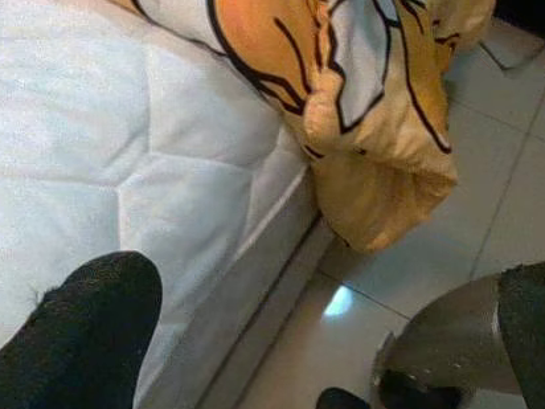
- Guess how far point (131, 201) is from the lens. Roughly is fine.
- 33cm
- Work out whether point (390, 1) or point (169, 32) is the more distant one.
- point (390, 1)
- I want to know how far point (58, 270) is from the camera. Roughly is fine.
- 30cm
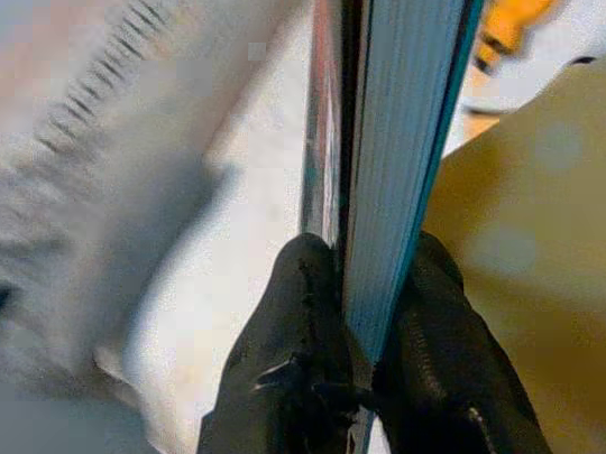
- Guess how far point (397, 238) is from the lens. Roughly is fine.
- 6cm
- Work out whether point (34, 92) or point (393, 349) is the more distant one.
- point (34, 92)
- I want to know how far point (238, 126) is from the camera. Roughly is fine.
- 88cm
